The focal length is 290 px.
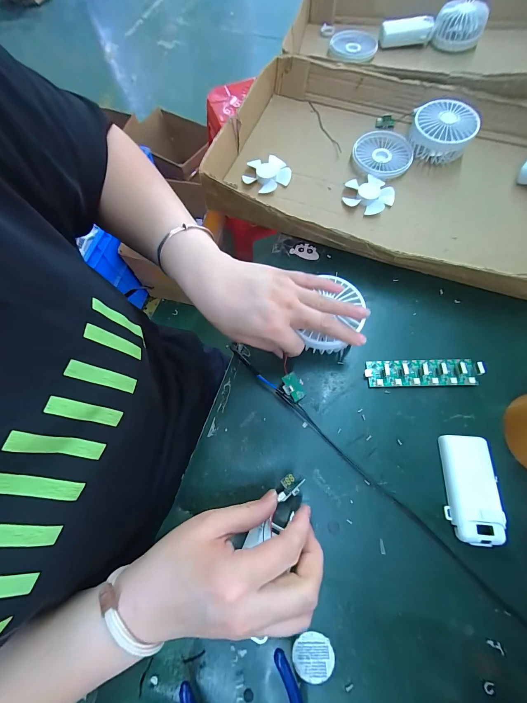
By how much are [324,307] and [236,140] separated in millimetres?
333

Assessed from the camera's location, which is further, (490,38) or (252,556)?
(490,38)

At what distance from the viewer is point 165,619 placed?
0.194 m

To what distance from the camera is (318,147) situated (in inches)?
18.18

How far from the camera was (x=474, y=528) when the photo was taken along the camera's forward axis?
0.261 metres

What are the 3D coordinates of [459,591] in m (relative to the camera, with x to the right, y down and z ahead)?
(0.172, 0.211, 0.255)

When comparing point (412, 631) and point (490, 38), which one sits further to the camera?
point (490, 38)

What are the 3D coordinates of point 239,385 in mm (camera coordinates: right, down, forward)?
(-28, 40, 337)

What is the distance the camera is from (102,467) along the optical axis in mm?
209

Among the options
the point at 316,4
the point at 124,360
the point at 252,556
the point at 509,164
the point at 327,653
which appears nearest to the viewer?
the point at 252,556

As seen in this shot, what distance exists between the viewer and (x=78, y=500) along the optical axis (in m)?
0.196

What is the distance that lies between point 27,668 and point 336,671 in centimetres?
23.2

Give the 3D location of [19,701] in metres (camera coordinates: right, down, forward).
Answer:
(-0.169, 0.243, 0.201)

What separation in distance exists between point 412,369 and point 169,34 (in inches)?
104.74

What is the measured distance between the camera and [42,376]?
0.574 ft

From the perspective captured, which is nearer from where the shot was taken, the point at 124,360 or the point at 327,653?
the point at 124,360

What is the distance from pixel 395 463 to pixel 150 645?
9.92 inches

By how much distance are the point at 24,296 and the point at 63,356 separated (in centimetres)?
4.1

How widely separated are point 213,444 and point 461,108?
58.0 centimetres

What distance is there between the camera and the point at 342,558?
26.8 cm

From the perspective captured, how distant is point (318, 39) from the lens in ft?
1.921

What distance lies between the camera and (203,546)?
203 mm

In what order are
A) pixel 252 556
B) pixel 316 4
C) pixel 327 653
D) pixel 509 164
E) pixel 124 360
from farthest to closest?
pixel 316 4
pixel 509 164
pixel 327 653
pixel 124 360
pixel 252 556
